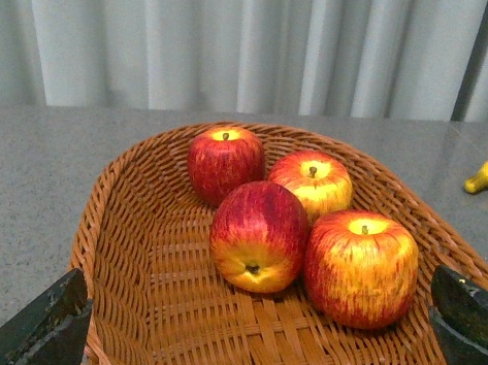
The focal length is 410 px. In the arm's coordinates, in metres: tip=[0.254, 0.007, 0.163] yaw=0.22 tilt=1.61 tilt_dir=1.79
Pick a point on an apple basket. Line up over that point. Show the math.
Apple basket: at (188, 350)
Spot straight below the gripper: below the picture
Error right in the picture: about -0.020 m
Error up in the picture: about 0.091 m
Picture right, in the arm's axes = (cos(yaw), sin(yaw)) = (cos(0.22), sin(0.22)) = (0.976, 0.218)
Picture up, in the arm's axes = (-sin(yaw), cos(yaw)) = (-0.218, 0.976)
Move = error right * picture right + error up * picture up = -0.020 * (0.976, 0.218) + 0.091 * (-0.218, 0.976) = (-0.039, 0.084) m
Goal = tip + move = (0.254, 0.007) + (-0.039, 0.084) = (0.215, 0.091) m
Distance to move = sqrt((-0.039)^2 + 0.084^2) = 0.093 m
Lined up already (within 0.02 m)? 0.093 >= 0.02, so no
